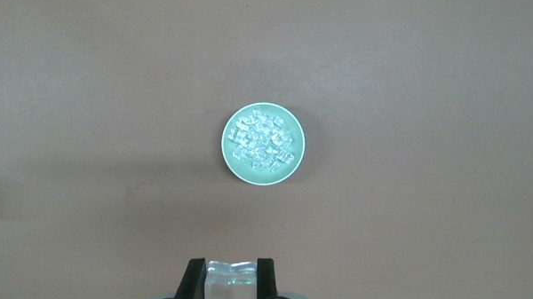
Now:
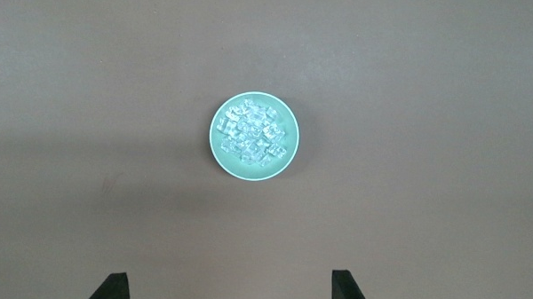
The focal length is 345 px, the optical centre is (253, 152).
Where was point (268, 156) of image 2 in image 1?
[277, 162]
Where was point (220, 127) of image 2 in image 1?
[231, 136]
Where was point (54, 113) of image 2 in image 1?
[81, 130]
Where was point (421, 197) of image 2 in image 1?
[428, 197]
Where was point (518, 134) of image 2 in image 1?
[521, 132]
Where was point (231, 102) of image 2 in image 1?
[240, 113]
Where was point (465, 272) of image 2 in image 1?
[477, 270]
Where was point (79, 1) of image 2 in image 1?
[101, 28]
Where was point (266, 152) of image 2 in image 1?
[275, 158]
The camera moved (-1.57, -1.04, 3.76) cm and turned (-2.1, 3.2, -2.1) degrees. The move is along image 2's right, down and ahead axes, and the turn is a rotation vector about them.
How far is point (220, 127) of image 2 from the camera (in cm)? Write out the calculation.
Match in image 1: (231, 136)
Lens distortion: small
Corrected for the turn = (231, 136) rotated by (2.1, -3.2, 2.1) degrees = (212, 122)
Disparity in x = 212 - 220 = -8 px, too small to triangulate
Depth by eye: about 53.5 cm
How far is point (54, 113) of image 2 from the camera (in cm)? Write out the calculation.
Match in image 1: (81, 130)
Lens distortion: small
Corrected for the turn = (81, 130) rotated by (2.1, -3.2, 2.1) degrees = (57, 110)
Disparity in x = 57 - 54 = 3 px, too small to triangulate
Depth by eye: about 56.0 cm
